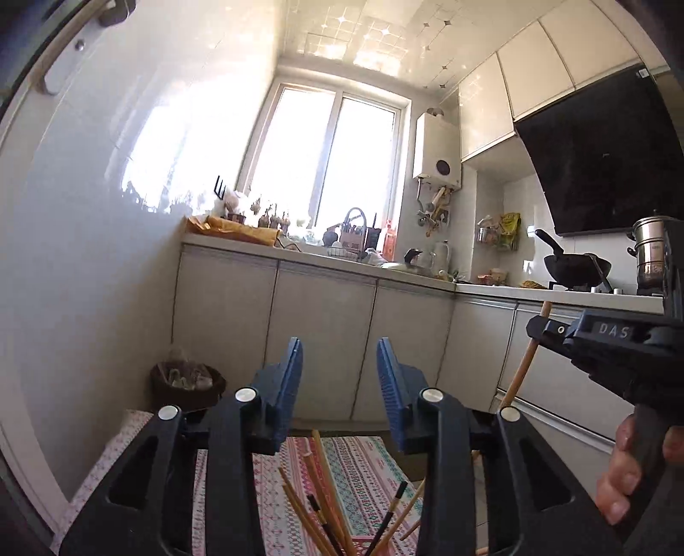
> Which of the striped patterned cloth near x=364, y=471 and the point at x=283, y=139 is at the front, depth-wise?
The striped patterned cloth near x=364, y=471 is closest.
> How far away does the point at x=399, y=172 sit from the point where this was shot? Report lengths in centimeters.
173.0 cm, roughly.
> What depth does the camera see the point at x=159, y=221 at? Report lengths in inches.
Its depth is about 25.7 in.
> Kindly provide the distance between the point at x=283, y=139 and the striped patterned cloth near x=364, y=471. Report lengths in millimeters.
Approximately 1878 mm.
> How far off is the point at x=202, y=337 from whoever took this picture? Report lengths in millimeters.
The depth is 904 mm.
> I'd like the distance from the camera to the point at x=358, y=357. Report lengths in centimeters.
105.0 cm.
